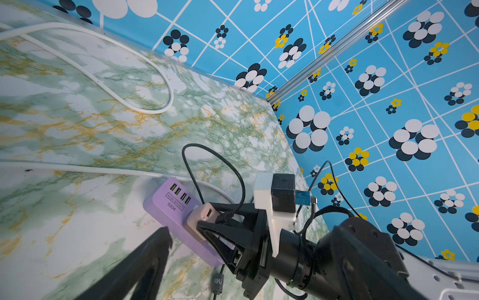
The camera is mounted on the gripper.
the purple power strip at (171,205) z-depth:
258 millimeters
